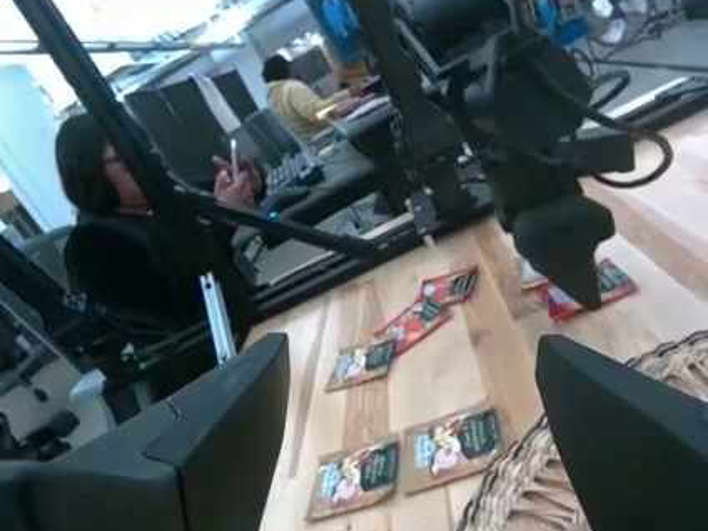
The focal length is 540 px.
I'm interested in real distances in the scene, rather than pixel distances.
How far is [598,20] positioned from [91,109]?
17.492ft

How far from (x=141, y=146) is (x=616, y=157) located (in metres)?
0.606

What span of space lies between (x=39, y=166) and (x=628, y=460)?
4384 millimetres

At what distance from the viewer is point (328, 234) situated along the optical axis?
0.810 meters

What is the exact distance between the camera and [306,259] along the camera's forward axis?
958 millimetres

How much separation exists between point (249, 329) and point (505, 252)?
0.406m

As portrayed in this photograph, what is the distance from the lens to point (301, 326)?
743 mm

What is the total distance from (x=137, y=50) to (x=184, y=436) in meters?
4.903

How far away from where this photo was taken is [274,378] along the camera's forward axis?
0.093 meters

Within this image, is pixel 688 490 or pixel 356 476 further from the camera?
pixel 356 476

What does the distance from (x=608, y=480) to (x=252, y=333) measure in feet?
2.505

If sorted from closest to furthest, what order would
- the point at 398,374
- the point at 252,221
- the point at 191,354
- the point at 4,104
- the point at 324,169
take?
the point at 398,374
the point at 252,221
the point at 191,354
the point at 324,169
the point at 4,104

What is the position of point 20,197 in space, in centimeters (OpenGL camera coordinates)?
(-231.5, 47.0, -377.4)

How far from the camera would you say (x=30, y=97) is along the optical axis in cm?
376.7

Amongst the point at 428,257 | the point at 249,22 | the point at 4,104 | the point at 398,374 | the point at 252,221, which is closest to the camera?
the point at 398,374

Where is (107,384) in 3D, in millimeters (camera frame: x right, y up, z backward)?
(-407, -198, -902)

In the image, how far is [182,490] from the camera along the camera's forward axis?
6.0 centimetres

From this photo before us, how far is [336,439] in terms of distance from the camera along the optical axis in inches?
18.91

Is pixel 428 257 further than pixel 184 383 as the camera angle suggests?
No

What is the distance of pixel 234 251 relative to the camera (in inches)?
34.05

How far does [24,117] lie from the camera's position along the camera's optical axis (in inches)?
147.48

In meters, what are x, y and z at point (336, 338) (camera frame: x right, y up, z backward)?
(-0.021, -0.088, -0.658)

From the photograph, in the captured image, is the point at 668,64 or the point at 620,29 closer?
the point at 668,64
